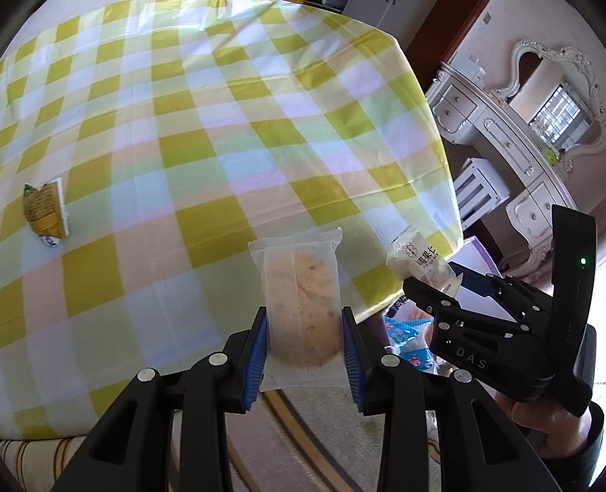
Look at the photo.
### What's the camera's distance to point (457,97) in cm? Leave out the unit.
94.0

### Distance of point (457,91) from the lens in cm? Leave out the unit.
92.3

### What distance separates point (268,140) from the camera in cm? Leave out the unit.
26.1

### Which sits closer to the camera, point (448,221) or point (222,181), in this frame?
point (222,181)

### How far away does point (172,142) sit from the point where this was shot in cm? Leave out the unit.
21.8

